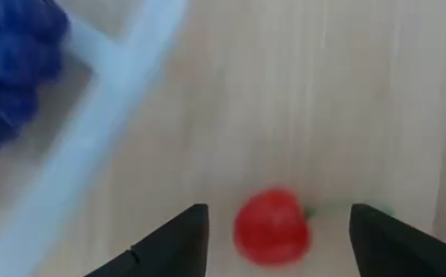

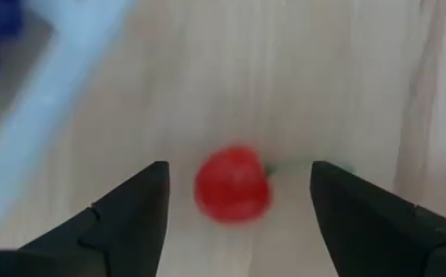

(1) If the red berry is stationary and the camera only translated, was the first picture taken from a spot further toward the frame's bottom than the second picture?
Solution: no
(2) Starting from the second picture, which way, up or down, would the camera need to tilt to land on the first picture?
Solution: up
